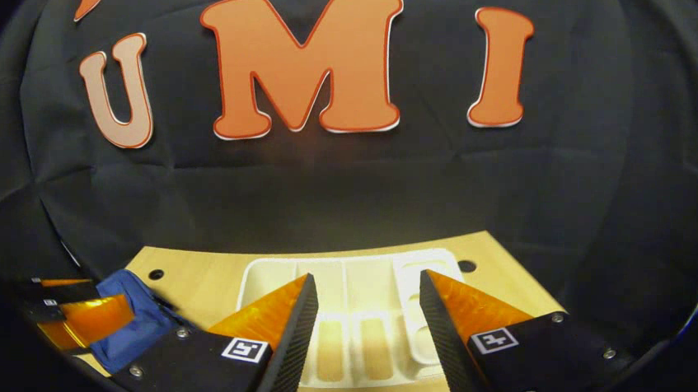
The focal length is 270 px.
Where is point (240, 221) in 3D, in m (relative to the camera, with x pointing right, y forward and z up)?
(-0.266, 0.613, -0.078)

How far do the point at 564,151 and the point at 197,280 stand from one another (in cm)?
109.5

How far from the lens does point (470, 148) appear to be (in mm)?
537

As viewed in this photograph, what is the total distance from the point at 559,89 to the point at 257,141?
0.737 m

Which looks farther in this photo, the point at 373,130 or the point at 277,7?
the point at 373,130

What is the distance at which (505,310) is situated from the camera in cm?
9.2

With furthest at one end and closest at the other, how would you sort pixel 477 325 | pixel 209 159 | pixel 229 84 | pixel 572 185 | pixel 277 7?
1. pixel 572 185
2. pixel 209 159
3. pixel 229 84
4. pixel 277 7
5. pixel 477 325

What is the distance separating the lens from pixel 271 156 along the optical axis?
51.1 cm

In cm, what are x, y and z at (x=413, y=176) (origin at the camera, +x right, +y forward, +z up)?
(14.2, 57.2, 4.7)

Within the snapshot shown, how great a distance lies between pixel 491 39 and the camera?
0.385 m

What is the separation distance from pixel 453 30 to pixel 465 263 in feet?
1.998

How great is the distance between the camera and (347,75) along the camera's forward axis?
41.8cm

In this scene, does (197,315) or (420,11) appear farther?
(197,315)

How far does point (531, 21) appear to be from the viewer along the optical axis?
14.16 inches

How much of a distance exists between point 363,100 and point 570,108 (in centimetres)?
58.4

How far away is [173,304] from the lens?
487 millimetres

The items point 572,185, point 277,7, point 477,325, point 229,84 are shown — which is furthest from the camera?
point 572,185

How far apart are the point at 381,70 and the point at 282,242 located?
515 millimetres

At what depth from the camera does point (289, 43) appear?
374mm

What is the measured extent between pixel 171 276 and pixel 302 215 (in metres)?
0.433

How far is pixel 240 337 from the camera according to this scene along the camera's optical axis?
0.286 feet

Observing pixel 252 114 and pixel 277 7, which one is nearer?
pixel 277 7

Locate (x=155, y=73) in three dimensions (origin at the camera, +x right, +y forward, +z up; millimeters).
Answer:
(-395, 370, 259)
